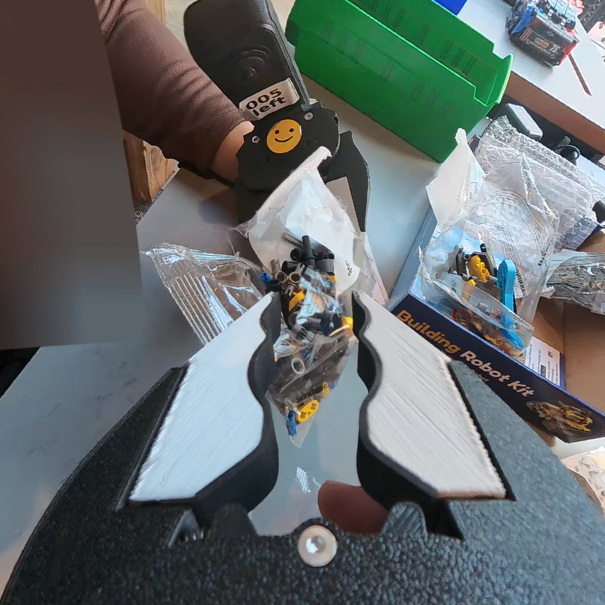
> Please estimate how far the spot at (312, 456) lies from the spot at (551, 80). I need it in cm. Digits only.
85.3
> How far off is the spot at (312, 456) from whoever took this picture (cm)? Digits only.
24.1
> Which is further off, the spot at (357, 175) or the spot at (209, 274)?
spot at (357, 175)
> Please tell me the depth of the spot at (481, 330) as seen from the camera. I need it in cm. Digits only.
33.2
> How far is the spot at (520, 111) from me, looking through this camera (cm)? Digits only.
56.6
> closer one? the spot at (551, 80) / the spot at (397, 73)
spot at (397, 73)
> Q: distance between the spot at (520, 111) and the spot at (481, 330) (cm)? Digits only.
45.0
> How far are the spot at (357, 175) and the spot at (209, 274) from each other (cm)? Digits only.
12.5
